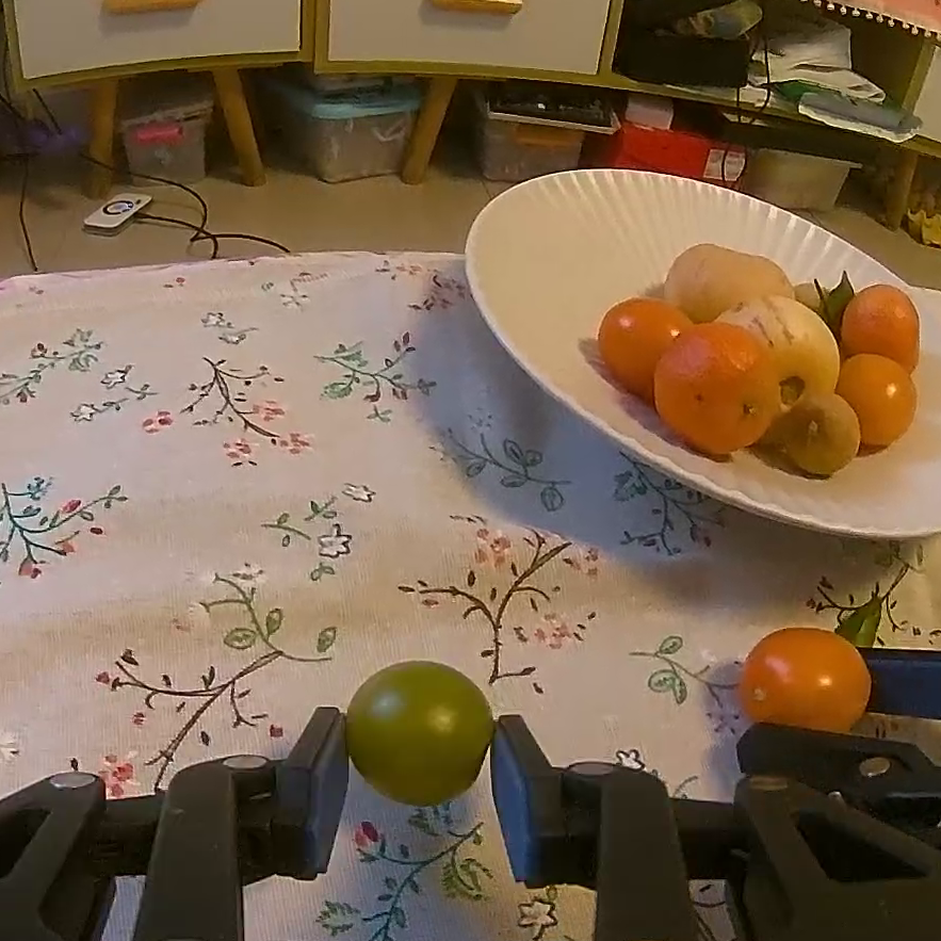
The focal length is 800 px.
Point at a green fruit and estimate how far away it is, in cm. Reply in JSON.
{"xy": [420, 725], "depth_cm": 14.4}
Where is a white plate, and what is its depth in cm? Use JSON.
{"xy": [568, 244], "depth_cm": 28.9}
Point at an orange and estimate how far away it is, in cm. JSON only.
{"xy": [716, 378], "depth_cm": 20.6}
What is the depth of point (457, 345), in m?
0.28
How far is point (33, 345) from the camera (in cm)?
26.8
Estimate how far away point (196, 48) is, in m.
0.82
